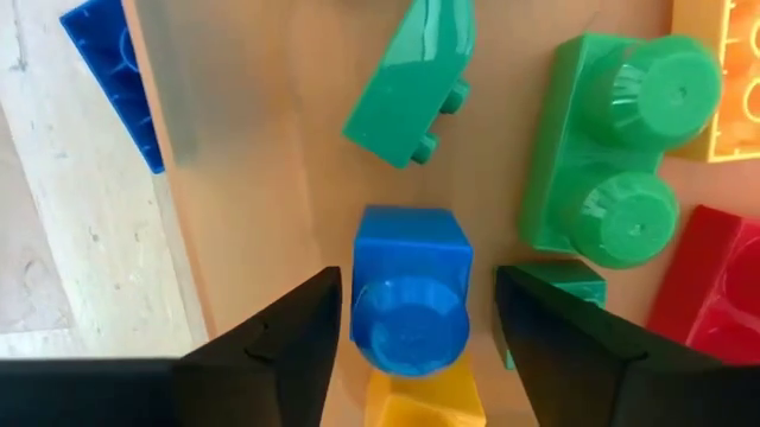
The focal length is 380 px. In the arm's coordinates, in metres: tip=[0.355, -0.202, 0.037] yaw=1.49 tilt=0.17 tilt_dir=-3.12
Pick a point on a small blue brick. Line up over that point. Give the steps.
Small blue brick: at (412, 249)
Going straight down, the gripper lands at: (418, 280)
Error right in the image ~ -0.002 m
Error up in the image ~ 0.014 m
Image right, in the arm's axes = (cos(yaw), sin(yaw)) = (cos(1.49), sin(1.49)) = (0.081, 0.997)
Image up, in the arm's axes = (-sin(yaw), cos(yaw)) = (-0.997, 0.081)
Move = error right * image right + error up * image up = -0.002 * (0.081, 0.997) + 0.014 * (-0.997, 0.081) = (-0.014, -0.001) m
Goal = tip + move = (0.355, -0.202) + (-0.014, -0.001) = (0.341, -0.203) m
Length of the move = sqrt((-0.014)**2 + (-0.001)**2) = 0.014 m
Lined up before the move (within 0.02 m)? 0.014 < 0.02, so yes
